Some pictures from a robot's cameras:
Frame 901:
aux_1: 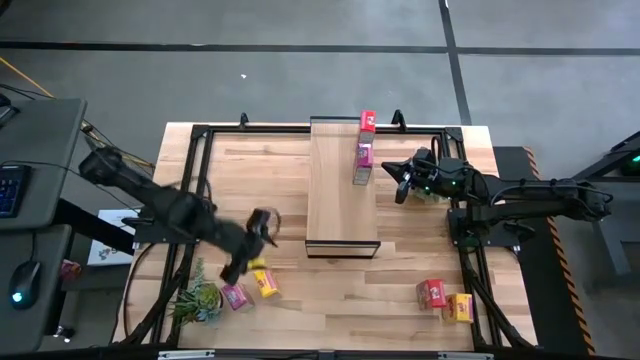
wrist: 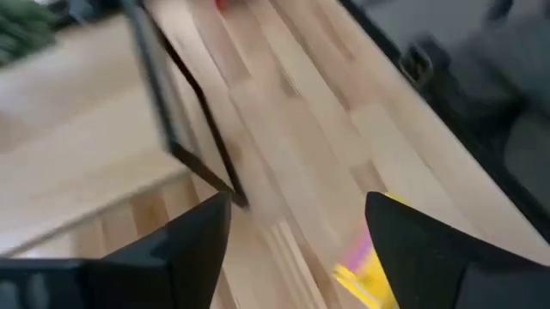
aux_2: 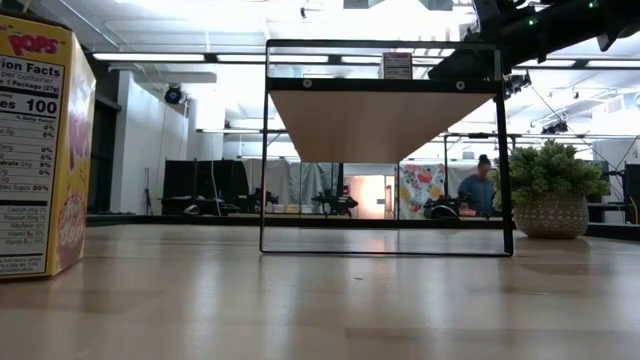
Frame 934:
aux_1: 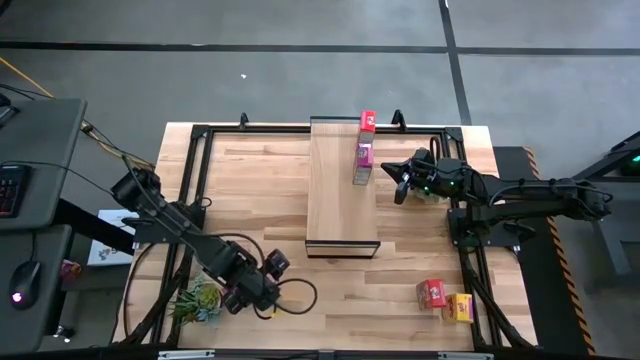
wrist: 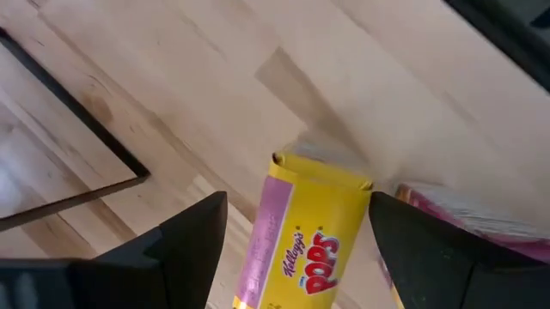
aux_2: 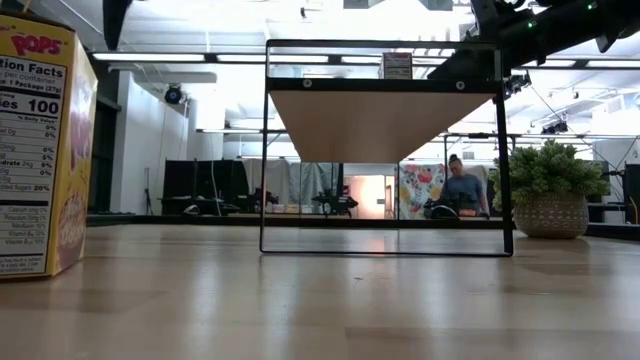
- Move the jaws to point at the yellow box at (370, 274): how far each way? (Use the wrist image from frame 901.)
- 0.052 m right / 0.080 m down
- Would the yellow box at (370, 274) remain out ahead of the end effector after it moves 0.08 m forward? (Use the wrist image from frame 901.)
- no
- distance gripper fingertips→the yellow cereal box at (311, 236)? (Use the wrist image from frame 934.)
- 0.013 m
